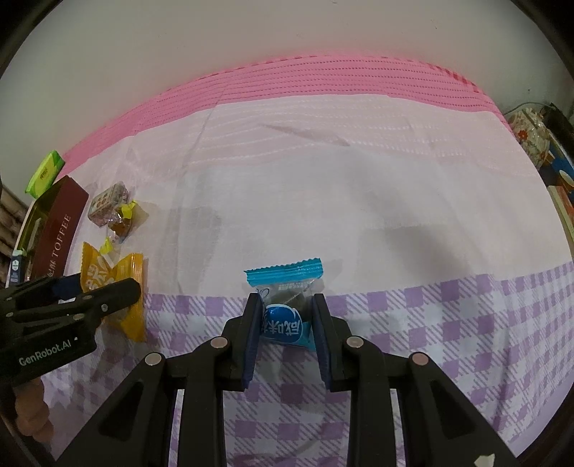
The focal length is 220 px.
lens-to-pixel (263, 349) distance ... 12 centimeters.
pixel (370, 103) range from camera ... 21 centimeters.
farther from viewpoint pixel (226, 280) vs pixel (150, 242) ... Pixel (150, 242).
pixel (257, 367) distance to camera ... 12 centimeters.
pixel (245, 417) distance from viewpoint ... 10 centimeters.
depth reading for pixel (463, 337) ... 10 centimeters.
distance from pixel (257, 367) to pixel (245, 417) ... 4 centimeters.
